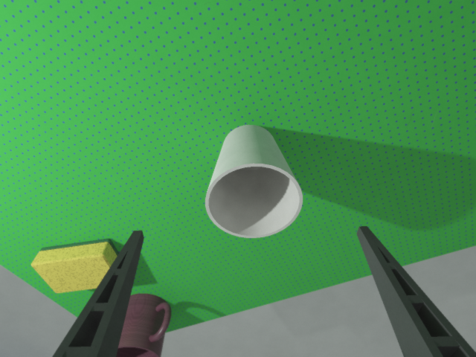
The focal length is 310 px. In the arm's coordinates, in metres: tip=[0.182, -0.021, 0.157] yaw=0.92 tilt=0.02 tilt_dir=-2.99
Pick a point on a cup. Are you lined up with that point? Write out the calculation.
Cup: at (252, 188)
Going straight down, the gripper lands at: (241, 86)
Offset right in the picture ≈ 0.012 m
Offset up in the picture ≈ -0.104 m
Picture right, in the arm's axes = (cos(yaw), sin(yaw)) = (cos(0.92), sin(0.92)) = (0.606, 0.796)
Picture up, in the arm's axes = (-sin(yaw), cos(yaw)) = (-0.796, 0.606)
Move = offset right × picture right + offset up × picture up = 0.012 × (0.606, 0.796) + (-0.104) × (-0.796, 0.606) = (0.090, -0.053) m
Target = tip + move = (0.182, -0.021) + (0.090, -0.053) = (0.272, -0.074) m
Length of the move = √(0.090² + (-0.053)²) = 0.104 m
Lined up (within 0.02 m)? 0.104 ≥ 0.02, so no
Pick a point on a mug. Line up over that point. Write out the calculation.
Mug: at (144, 326)
Going straight down, the gripper lands at: (241, 86)
Offset right in the picture ≈ -0.148 m
Offset up in the picture ≈ -0.352 m
Picture right, in the arm's axes = (cos(yaw), sin(yaw)) = (cos(0.92), sin(0.92)) = (0.606, 0.796)
Picture up, in the arm's axes = (-sin(yaw), cos(yaw)) = (-0.796, 0.606)
Move = offset right × picture right + offset up × picture up = -0.148 × (0.606, 0.796) + (-0.352) × (-0.796, 0.606) = (0.191, -0.331) m
Target = tip + move = (0.182, -0.021) + (0.191, -0.331) = (0.373, -0.352) m
Length of the move = √(0.191² + (-0.331)²) = 0.382 m
Lined up before moving (within 0.02 m)? 0.382 ≥ 0.02, so no
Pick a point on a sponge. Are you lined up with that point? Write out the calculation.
Sponge: at (75, 264)
Going straight down, the gripper lands at: (241, 86)
Offset right in the picture ≈ -0.226 m
Offset up in the picture ≈ -0.235 m
Picture right, in the arm's axes = (cos(yaw), sin(yaw)) = (cos(0.92), sin(0.92)) = (0.606, 0.796)
Picture up, in the arm's axes = (-sin(yaw), cos(yaw)) = (-0.796, 0.606)
Move = offset right × picture right + offset up × picture up = -0.226 × (0.606, 0.796) + (-0.235) × (-0.796, 0.606) = (0.050, -0.322) m
Target = tip + move = (0.182, -0.021) + (0.050, -0.322) = (0.232, -0.343) m
Length of the move = √(0.050² + (-0.322)²) = 0.326 m
Lined up (within 0.02 m)? 0.326 ≥ 0.02, so no
